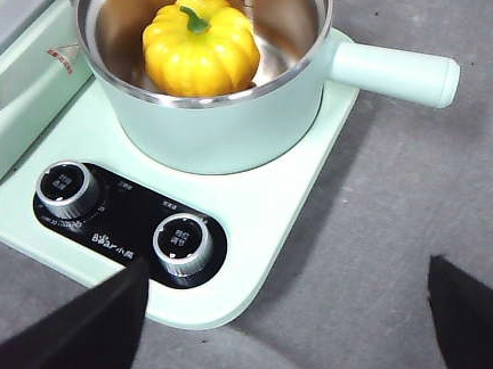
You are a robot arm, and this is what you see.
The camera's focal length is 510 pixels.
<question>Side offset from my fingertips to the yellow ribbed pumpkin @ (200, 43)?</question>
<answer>Around 0.058 meters to the left.</answer>
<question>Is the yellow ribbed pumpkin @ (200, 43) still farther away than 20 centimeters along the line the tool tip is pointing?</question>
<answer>Yes.</answer>
